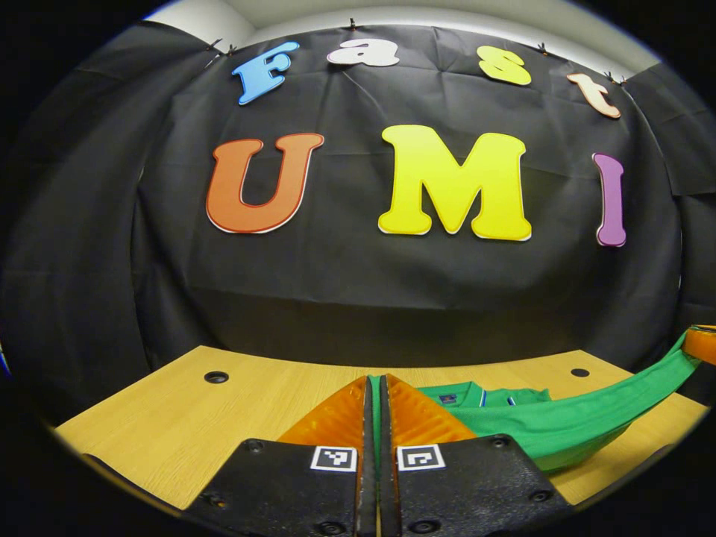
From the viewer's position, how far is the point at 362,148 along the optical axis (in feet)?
1.56

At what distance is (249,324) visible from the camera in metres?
0.50

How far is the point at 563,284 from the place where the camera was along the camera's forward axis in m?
0.47

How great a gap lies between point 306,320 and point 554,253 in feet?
2.11

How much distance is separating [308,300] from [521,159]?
0.66 meters

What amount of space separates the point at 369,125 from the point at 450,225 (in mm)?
325

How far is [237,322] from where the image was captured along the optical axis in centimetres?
50.2

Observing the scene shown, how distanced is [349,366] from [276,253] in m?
0.33

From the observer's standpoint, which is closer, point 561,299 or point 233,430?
point 233,430

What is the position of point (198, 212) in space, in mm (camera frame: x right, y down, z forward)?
(-405, -161, 489)

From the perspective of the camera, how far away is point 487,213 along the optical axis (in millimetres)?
458

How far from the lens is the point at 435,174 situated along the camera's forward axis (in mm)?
461

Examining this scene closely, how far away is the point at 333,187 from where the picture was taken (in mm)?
483

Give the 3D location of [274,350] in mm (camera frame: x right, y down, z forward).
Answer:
(-197, 215, 506)

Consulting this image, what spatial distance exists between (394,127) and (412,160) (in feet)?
0.36

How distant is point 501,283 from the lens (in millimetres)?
476

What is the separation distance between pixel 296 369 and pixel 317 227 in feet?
1.17

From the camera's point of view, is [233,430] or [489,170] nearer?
[233,430]

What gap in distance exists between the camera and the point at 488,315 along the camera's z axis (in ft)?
1.59

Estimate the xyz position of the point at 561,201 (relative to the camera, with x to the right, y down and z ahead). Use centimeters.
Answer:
(54.6, -21.1, 44.9)

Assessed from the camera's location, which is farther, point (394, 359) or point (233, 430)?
point (394, 359)
